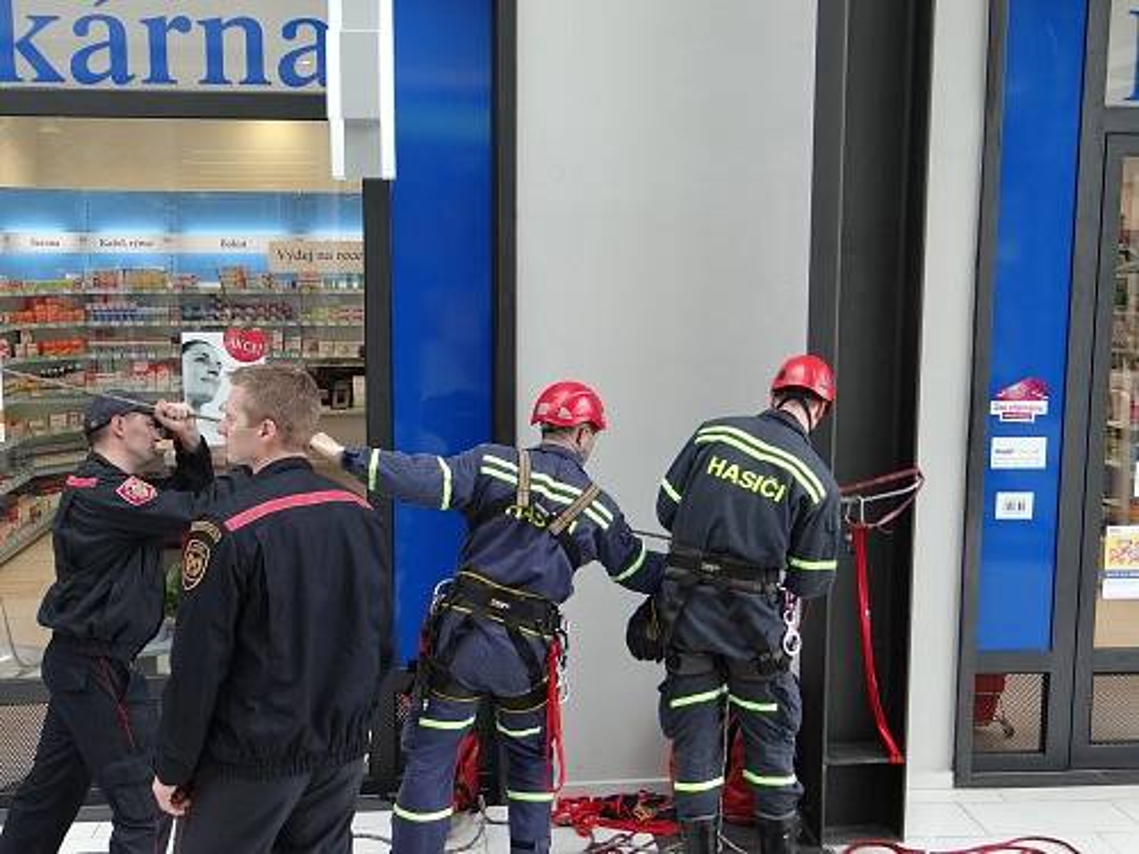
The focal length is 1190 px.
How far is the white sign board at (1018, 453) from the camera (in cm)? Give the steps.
Edges: (989, 453), (1047, 453)
Real span ≈ 23.0 cm
Span in the image = 1047 - 989 = 58 px
Distance from the camera = focal length * real span / span in the image = 1190 * 23.0 / 58 = 471.9 cm
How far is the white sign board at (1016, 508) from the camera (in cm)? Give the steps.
Edges: (994, 506), (1034, 506)
Real span ≈ 16.1 cm
Span in the image = 1034 - 994 = 40 px
Distance from the camera = focal length * real span / span in the image = 1190 * 16.1 / 40 = 479.0 cm
